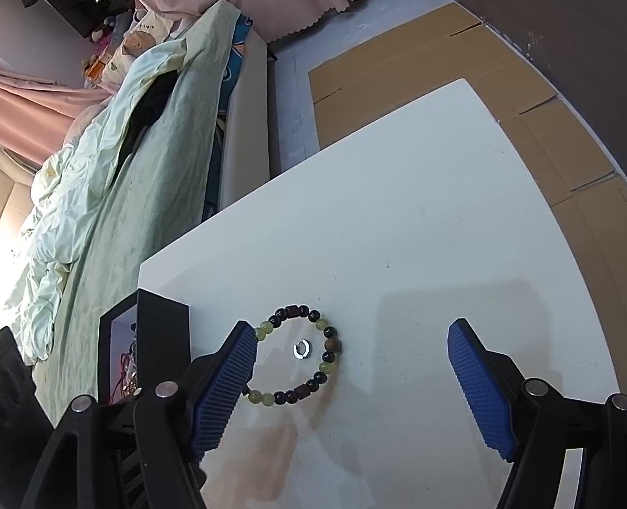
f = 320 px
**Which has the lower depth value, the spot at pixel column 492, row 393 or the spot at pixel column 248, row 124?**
The spot at pixel column 492, row 393.

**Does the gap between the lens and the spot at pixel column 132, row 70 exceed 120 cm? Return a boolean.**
False

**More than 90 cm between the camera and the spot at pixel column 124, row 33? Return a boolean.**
True

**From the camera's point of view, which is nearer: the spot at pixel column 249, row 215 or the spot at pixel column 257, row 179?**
The spot at pixel column 249, row 215.

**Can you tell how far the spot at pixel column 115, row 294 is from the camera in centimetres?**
44.8 cm.

